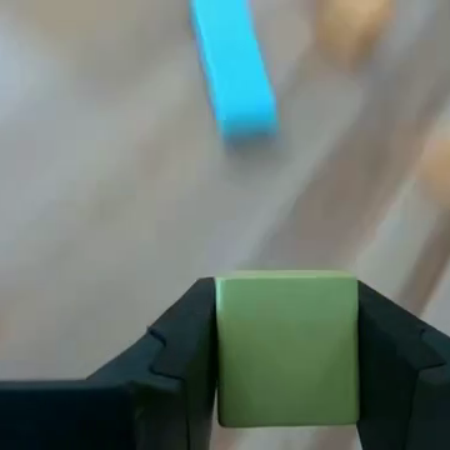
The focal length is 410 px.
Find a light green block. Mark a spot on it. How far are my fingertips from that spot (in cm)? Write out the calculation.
Where the fingertips would meet: pixel (276, 299), depth ≈ 11.0 cm
Light green block: pixel (288, 311), depth ≈ 8.4 cm
Ahead = object depth − fingertip depth = 8.4 − 11.0 = -2.6 cm
Right of the fingertips ≈ 0.0 cm
Down from the fingertips ≈ -0.2 cm
Distance = √(ahead² + right² + down²) = √((-2.6)² + 0.0² + (-0.2)²) = 2.6 cm
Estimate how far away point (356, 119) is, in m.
0.234
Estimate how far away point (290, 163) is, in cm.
21.6
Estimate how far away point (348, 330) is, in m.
0.084
